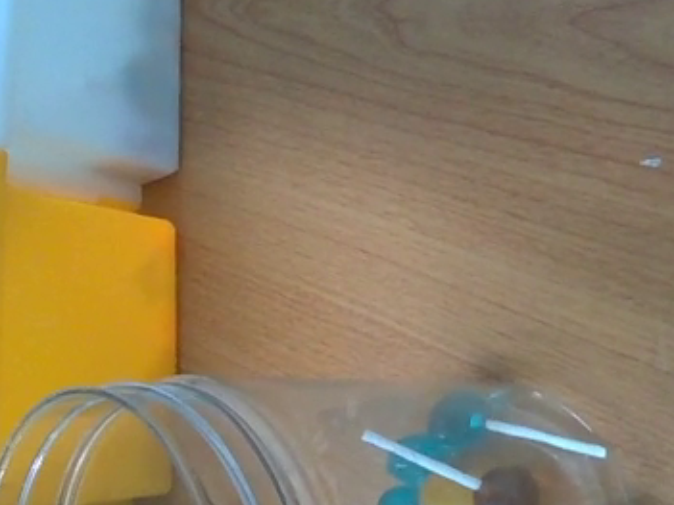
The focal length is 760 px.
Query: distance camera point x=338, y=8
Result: Close to 25.2 cm.
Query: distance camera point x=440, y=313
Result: Close to 20.7 cm.
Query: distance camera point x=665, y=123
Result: Close to 17.5 cm.
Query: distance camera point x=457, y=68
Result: Close to 21.6 cm.
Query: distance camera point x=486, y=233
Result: Close to 20.2 cm.
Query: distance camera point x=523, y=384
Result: Close to 18.8 cm.
